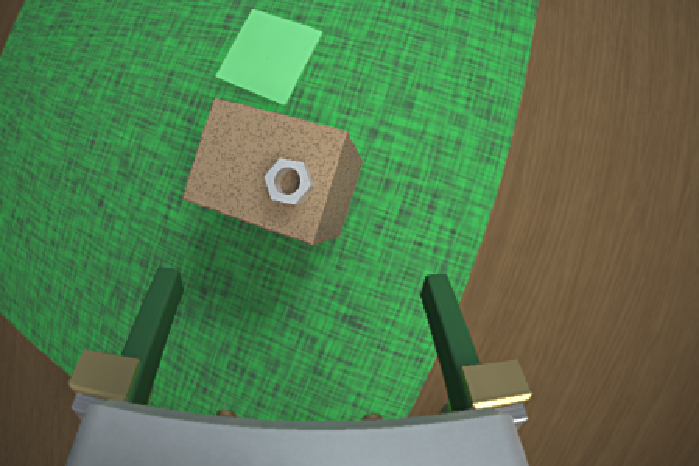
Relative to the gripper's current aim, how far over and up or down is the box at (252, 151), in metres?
Adjust 0.025 metres to the left and 0.024 metres up.
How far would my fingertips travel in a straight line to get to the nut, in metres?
About 0.056 metres.
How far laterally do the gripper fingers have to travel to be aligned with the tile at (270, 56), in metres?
It comes to 0.029 metres to the left.
